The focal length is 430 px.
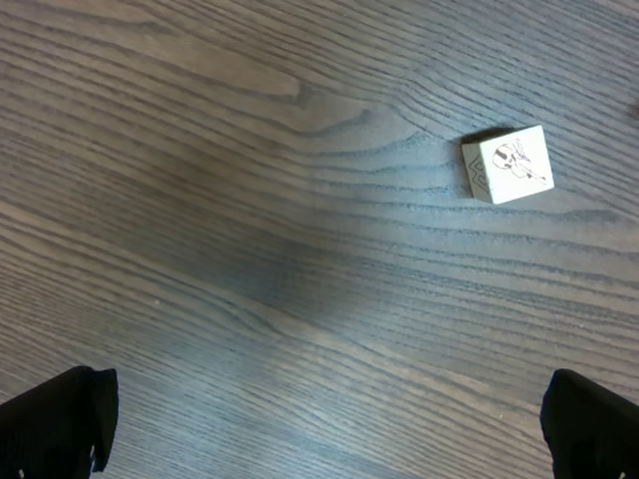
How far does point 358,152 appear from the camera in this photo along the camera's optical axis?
0.234 m

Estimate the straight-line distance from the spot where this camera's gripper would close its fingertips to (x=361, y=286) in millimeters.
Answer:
155

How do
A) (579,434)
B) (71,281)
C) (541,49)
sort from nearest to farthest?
(579,434), (541,49), (71,281)

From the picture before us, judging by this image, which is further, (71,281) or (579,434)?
(71,281)

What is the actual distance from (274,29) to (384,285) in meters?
0.150

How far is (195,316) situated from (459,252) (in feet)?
0.513

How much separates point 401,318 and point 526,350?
0.251 ft

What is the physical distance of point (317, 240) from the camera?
9.57 inches

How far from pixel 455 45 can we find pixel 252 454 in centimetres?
26.4

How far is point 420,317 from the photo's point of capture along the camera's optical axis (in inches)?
9.87

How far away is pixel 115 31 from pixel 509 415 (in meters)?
0.312

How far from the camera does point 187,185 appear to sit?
0.782 ft

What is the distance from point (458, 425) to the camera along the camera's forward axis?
0.862 ft

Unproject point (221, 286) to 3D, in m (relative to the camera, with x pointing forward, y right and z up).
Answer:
(0.249, -0.056, -0.027)

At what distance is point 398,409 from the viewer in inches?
10.29

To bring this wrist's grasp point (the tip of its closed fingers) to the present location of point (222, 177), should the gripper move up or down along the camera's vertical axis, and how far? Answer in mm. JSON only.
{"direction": "up", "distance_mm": 68}

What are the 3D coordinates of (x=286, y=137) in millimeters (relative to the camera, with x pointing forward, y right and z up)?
(233, -18, 55)

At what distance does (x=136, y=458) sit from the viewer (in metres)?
0.270

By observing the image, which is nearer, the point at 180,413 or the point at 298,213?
the point at 298,213

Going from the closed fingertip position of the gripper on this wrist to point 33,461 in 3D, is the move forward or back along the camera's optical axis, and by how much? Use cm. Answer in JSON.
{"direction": "back", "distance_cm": 2.2}

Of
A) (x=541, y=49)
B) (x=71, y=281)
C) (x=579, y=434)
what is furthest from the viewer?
(x=71, y=281)

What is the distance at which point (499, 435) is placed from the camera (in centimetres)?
26.4

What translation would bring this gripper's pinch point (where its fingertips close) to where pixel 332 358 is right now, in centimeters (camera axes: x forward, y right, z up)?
(16.1, 1.0, -3.6)

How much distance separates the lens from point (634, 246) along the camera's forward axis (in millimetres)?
242

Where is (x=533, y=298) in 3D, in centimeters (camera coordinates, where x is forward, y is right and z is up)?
(24.8, 12.2, -3.4)

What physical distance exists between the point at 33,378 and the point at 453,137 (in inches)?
11.25

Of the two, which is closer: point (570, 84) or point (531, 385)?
point (570, 84)
